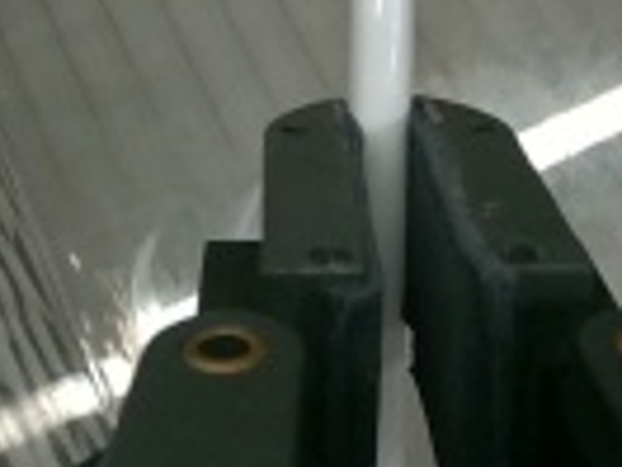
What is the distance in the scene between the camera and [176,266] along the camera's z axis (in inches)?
7.14

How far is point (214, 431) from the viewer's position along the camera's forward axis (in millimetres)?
63

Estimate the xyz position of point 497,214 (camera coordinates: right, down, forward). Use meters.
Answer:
(0.015, -0.002, 0.084)

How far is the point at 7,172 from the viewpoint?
0.187 m

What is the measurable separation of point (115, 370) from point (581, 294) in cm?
11.7

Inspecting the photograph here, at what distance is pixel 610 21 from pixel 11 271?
11.5 cm

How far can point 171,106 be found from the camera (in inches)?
7.44

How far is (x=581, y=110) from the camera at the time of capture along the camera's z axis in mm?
184

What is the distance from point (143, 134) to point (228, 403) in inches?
5.04

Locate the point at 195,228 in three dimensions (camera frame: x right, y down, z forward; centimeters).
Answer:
(-2.1, -0.1, 18.3)

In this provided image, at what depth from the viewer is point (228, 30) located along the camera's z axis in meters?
0.192

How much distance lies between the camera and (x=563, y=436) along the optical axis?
7.4 centimetres

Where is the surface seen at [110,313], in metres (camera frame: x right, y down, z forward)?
(-0.035, 0.014, 0.180)

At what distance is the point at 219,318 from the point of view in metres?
0.075

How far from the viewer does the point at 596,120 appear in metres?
0.183
